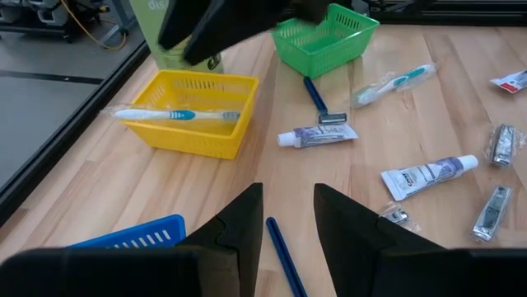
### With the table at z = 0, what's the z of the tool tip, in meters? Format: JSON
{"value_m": 0.168}

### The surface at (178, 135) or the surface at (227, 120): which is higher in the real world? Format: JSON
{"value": "surface at (178, 135)"}

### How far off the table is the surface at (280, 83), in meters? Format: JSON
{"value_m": 0.000}

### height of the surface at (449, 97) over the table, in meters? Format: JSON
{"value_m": 0.000}

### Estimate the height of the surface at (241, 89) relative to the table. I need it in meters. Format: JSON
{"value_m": 0.035}

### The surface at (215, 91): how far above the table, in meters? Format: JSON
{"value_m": 0.025}

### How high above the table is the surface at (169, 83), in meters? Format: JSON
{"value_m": 0.036}

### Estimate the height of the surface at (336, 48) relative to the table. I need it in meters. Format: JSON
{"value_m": 0.036}

